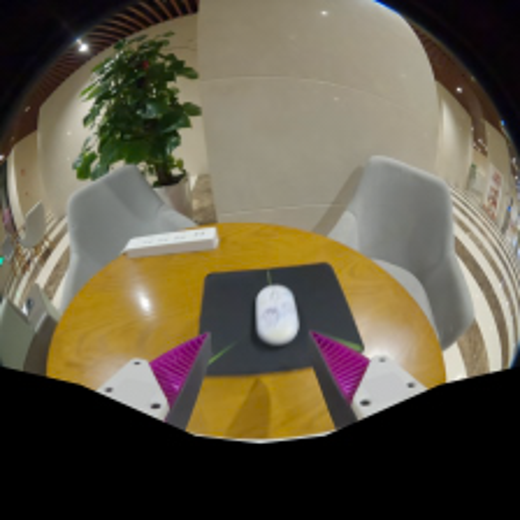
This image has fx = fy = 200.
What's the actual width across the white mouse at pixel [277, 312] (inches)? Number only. 2.2
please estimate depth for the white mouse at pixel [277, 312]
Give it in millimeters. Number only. 285
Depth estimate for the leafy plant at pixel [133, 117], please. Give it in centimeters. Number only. 84.2
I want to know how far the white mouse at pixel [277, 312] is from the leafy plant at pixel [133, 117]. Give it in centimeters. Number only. 140.6
